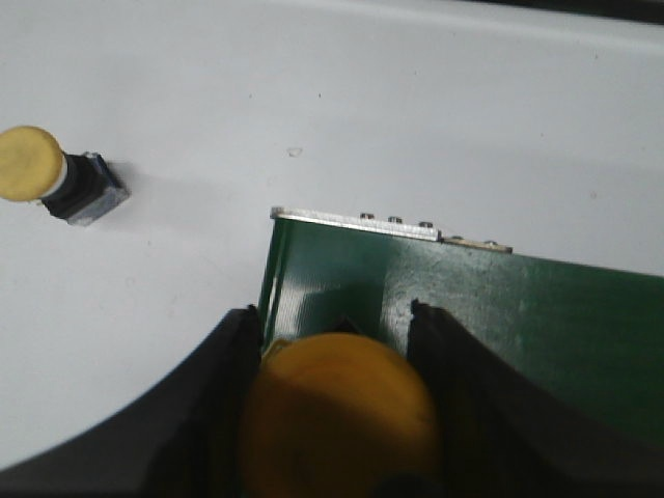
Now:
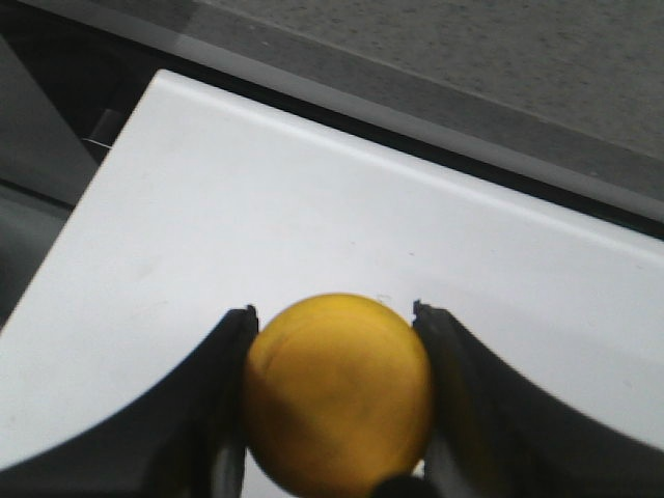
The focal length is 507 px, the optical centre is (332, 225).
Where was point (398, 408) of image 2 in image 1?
moved
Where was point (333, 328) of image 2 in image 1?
moved
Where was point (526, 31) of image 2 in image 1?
out of view
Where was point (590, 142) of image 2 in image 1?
out of view
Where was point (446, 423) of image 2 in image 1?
on the gripper
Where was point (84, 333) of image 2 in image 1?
out of view
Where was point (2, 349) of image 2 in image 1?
out of view
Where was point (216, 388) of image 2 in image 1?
on the gripper
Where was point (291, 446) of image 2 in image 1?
moved
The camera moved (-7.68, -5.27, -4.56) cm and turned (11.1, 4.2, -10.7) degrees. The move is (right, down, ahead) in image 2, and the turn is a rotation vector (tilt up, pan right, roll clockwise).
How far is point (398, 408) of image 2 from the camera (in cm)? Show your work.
Same point in image 1: it moved, so can't triangulate
Depth by eye ≈ 9.8 cm
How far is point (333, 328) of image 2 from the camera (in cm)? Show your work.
Same point in image 1: it moved, so can't triangulate
Depth by eye ≈ 10.2 cm
